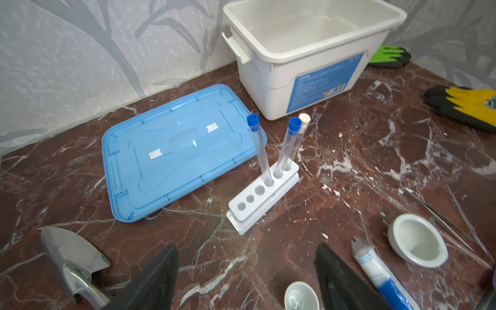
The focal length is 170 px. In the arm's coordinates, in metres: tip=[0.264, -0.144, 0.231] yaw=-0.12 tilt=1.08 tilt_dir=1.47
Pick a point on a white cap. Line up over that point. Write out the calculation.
White cap: at (303, 116)
Spot straight below the gripper: (250, 275)
Error right in the picture: about 0.074 m
Error up in the picture: about 0.155 m
Picture right, in the arm's axes = (cos(yaw), sin(yaw)) = (cos(-0.12), sin(-0.12)) = (0.993, -0.120)
Picture up, in the arm's axes = (-sin(yaw), cos(yaw)) = (0.120, 0.993)
Move = error right * picture right + error up * picture up = 0.074 * (0.993, -0.120) + 0.155 * (0.120, 0.993) = (0.092, 0.145) m
Target = tip + move = (0.264, -0.144) + (0.092, 0.145) = (0.356, 0.001) m
Length of the move = sqrt(0.092^2 + 0.145^2) = 0.172 m
Already lined up (within 0.02 m)? 0.172 >= 0.02, so no
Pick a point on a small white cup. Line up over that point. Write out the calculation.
Small white cup: at (416, 239)
Spot straight below the gripper: (250, 275)
Error right in the picture: about 0.274 m
Error up in the picture: about 0.043 m
Picture right, in the arm's axes = (cos(yaw), sin(yaw)) = (cos(-0.12), sin(-0.12)) = (0.993, -0.120)
Picture up, in the arm's axes = (-sin(yaw), cos(yaw)) = (0.120, 0.993)
Move = error right * picture right + error up * picture up = 0.274 * (0.993, -0.120) + 0.043 * (0.120, 0.993) = (0.277, 0.010) m
Target = tip + move = (0.264, -0.144) + (0.277, 0.010) = (0.541, -0.134) m
Length of the move = sqrt(0.277^2 + 0.010^2) = 0.277 m
Already lined up (within 0.02 m)? 0.277 >= 0.02, so no
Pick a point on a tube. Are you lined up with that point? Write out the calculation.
Tube: at (252, 118)
Spot straight below the gripper: (250, 275)
Error right in the picture: about 0.007 m
Error up in the picture: about 0.159 m
Picture right, in the arm's axes = (cos(yaw), sin(yaw)) = (cos(-0.12), sin(-0.12)) = (0.993, -0.120)
Picture up, in the arm's axes = (-sin(yaw), cos(yaw)) = (0.120, 0.993)
Move = error right * picture right + error up * picture up = 0.007 * (0.993, -0.120) + 0.159 * (0.120, 0.993) = (0.026, 0.157) m
Target = tip + move = (0.264, -0.144) + (0.026, 0.157) = (0.290, 0.013) m
Length of the move = sqrt(0.026^2 + 0.157^2) = 0.159 m
Lined up (within 0.02 m)? 0.159 >= 0.02, so no
